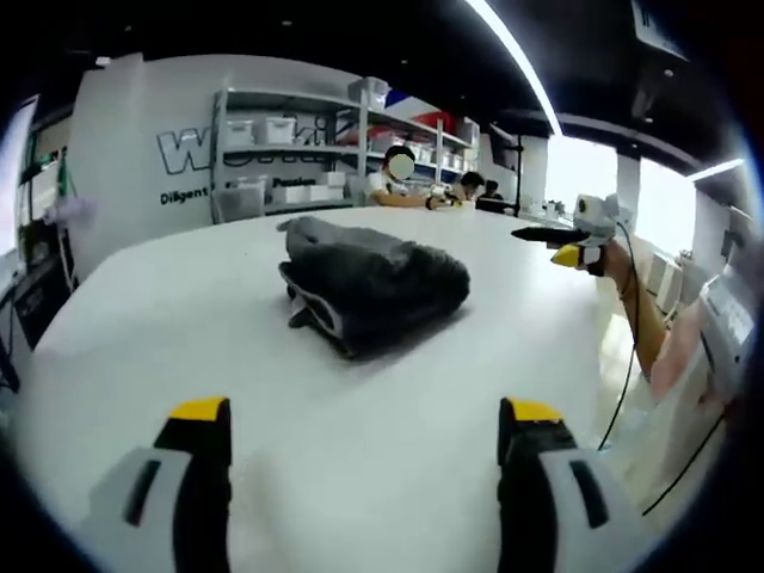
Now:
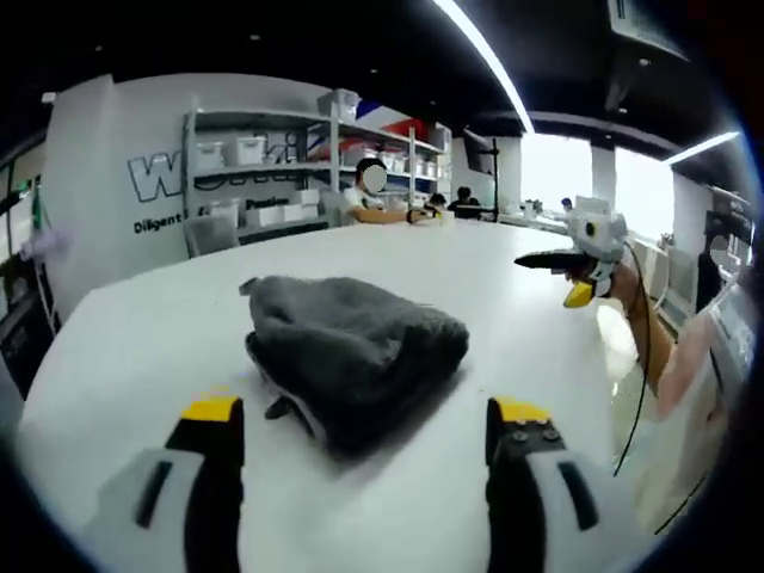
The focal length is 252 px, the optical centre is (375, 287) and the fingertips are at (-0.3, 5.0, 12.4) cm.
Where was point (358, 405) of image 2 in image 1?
[372, 296]
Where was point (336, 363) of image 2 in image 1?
[356, 259]
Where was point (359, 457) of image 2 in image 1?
[369, 357]
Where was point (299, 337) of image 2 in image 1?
[327, 250]
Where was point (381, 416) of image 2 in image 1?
[392, 317]
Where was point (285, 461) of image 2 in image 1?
[303, 357]
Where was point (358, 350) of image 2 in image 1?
[375, 251]
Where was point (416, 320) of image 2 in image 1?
[422, 247]
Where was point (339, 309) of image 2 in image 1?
[361, 239]
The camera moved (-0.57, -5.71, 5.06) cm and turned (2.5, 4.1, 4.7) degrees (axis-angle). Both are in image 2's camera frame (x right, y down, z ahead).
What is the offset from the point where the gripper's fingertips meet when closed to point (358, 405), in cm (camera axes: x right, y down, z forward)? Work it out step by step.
Same point in image 1: (372, 296)
Lens distortion: too large to triangulate
Depth by eye ≈ 15.1 cm
Right of the camera ≈ -1.1 cm
Down from the camera ≈ 7.7 cm
From the fingertips = (right, down, depth) - fingertips = (-1.1, 7.7, 15.1) - (-0.3, 5.0, 12.4) = (-0.8, 2.7, 2.7) cm
Would the fingertips close on that exact spot? no
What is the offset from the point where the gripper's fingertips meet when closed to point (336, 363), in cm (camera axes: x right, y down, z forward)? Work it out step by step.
Same point in image 1: (356, 259)
Lens distortion: small
Corrected for the turn = (356, 259) rotated by (-2.5, -4.1, -4.7) degrees = (336, 272)
Disparity in y = 272 - 363 = -91 px
Pixels from centre = 272 - 287 = -15 px
Depth = (focal length · move down - pixels from centre · move ahead) / disparity = (252 · (-5.71) - (-15) · 5.06) / (-91) = (-1438.92 - (-75.9)) / (-91) = -1363.02 / (-91) = 15.0 cm
Right of the camera ≈ -2.4 cm
Down from the camera ≈ 4.7 cm
From the fingertips = (right, down, depth) - fingertips = (-2.4, 4.7, 15.0) - (-0.3, 5.0, 12.4) = (-2.1, -0.3, 2.6) cm
Would the fingertips close on that exact spot? no
